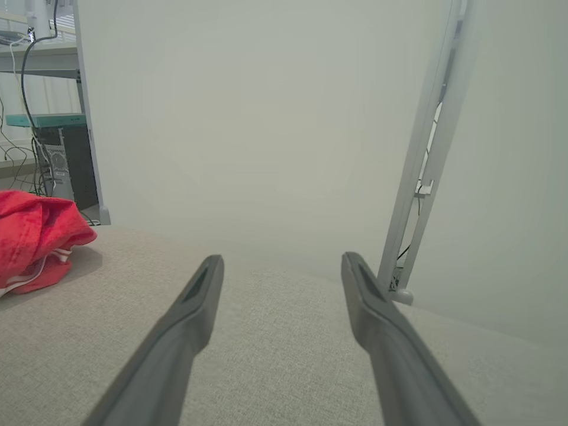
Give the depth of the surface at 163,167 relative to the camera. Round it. 0.84m, roughly.
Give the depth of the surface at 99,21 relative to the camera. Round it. 0.78m, roughly.
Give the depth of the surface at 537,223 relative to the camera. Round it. 0.53m, roughly.
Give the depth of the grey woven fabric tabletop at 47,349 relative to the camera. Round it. 0.26m, roughly.
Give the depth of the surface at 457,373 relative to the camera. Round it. 0.28m, roughly.
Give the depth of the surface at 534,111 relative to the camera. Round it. 0.49m, roughly.
